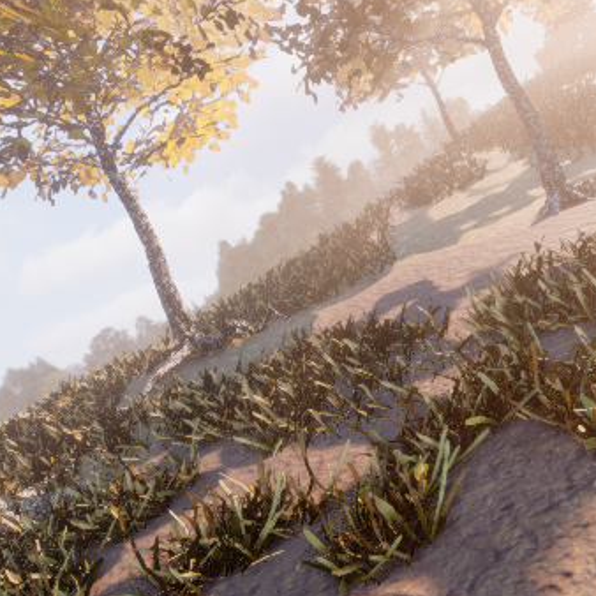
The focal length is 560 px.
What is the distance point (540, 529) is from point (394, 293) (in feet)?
44.9

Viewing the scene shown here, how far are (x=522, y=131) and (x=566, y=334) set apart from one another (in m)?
25.7

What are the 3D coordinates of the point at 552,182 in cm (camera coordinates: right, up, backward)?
(928, 418, -1942)

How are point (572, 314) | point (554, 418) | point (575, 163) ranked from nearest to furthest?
1. point (554, 418)
2. point (572, 314)
3. point (575, 163)

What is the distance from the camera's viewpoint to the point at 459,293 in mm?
15353

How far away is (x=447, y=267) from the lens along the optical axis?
18.8 meters

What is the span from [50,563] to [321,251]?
819 inches

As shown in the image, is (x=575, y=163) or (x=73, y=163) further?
(x=73, y=163)

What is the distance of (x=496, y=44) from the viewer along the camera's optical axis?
19847mm

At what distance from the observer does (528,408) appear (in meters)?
7.02

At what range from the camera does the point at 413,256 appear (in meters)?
22.5

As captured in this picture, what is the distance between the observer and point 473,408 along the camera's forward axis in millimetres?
7939

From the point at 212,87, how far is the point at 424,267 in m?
13.2

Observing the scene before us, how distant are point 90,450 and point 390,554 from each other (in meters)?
12.6

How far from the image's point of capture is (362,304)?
1939cm

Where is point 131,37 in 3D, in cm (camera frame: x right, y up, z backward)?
(-476, 770, -1826)

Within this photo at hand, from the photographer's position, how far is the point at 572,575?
15.2 feet

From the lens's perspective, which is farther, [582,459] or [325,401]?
[325,401]

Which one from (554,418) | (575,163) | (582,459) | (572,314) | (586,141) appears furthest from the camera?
(586,141)

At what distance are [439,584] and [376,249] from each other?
65.4 ft

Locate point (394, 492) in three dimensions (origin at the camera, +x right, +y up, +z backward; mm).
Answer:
(1181, -2357, -6601)

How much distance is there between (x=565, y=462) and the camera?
20.2 ft

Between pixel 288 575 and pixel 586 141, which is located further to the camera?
pixel 586 141
